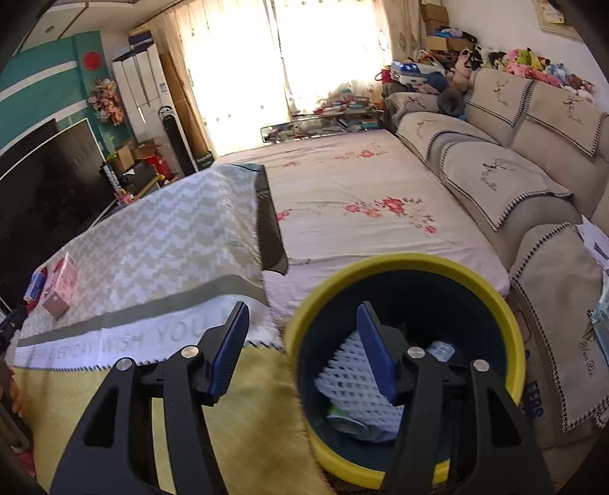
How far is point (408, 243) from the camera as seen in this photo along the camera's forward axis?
34.99 inches

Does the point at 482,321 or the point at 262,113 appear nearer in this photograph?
the point at 482,321

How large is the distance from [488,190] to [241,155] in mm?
2120

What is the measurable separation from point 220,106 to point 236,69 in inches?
19.50

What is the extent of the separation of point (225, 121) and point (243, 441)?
289.7 cm

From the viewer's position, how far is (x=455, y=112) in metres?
1.36

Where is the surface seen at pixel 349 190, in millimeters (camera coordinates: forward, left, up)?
(1267, -267, 330)

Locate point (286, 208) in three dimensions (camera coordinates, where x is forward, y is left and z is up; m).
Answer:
(1.237, 0.085, 0.219)

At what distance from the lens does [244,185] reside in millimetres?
373

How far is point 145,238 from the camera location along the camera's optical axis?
0.29m

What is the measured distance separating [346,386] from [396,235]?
831mm

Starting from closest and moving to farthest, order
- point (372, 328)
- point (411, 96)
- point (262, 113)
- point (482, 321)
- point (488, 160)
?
point (372, 328), point (482, 321), point (488, 160), point (411, 96), point (262, 113)

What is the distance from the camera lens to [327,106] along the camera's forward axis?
2.19 metres

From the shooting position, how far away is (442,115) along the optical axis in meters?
1.29

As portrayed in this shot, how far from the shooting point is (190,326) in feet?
0.57

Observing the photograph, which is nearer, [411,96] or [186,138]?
[411,96]

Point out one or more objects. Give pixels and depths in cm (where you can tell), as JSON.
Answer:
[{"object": "flowered bedspread", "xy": [362, 198], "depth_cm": 118.1}, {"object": "sofa", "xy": [533, 182]}, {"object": "green-labelled container", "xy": [348, 423], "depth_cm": 20.2}, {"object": "white foam net", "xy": [353, 369]}, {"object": "yellow-rimmed bin", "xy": [411, 262], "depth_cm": 23.5}]

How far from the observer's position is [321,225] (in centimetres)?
107.1
